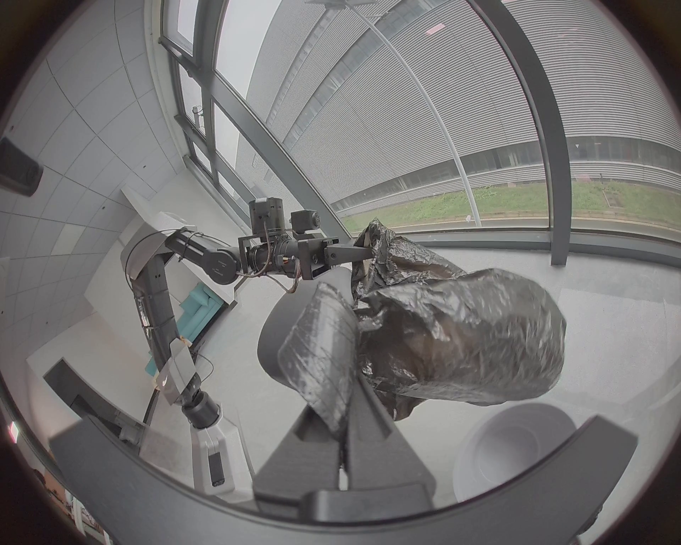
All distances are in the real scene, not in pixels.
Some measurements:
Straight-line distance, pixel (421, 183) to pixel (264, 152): 116 cm.
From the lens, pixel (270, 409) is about 80 cm away.
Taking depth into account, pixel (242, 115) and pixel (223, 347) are 225 cm apart.
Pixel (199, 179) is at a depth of 258 cm.
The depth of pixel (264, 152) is 119 cm.
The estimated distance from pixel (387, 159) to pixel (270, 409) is 143 cm.
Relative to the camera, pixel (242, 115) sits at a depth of 102 cm.
